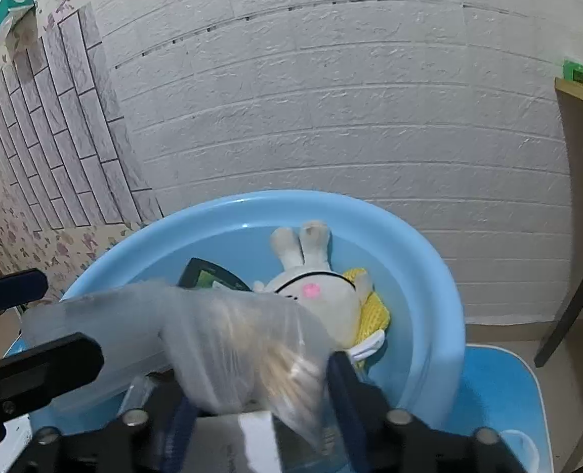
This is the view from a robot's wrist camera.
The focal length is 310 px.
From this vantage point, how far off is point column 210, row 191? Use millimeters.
671 millimeters
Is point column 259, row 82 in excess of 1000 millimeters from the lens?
No
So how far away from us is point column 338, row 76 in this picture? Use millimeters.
489 millimeters
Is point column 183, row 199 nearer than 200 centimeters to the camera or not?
Yes
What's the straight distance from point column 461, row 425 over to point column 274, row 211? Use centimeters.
21.9 centimeters
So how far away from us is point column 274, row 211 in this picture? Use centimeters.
25.9 centimeters
